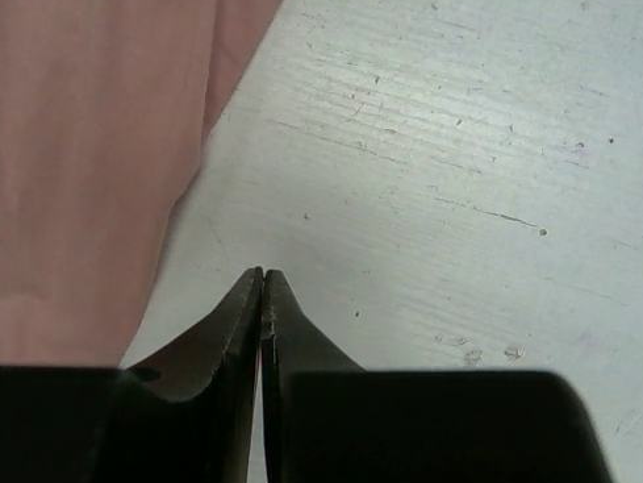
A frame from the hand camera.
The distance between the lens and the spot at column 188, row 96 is 7.8 inches.
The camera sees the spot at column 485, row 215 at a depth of 7.9 inches.
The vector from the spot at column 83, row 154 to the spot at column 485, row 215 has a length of 6.3 inches.
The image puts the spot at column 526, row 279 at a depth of 8.0 inches.
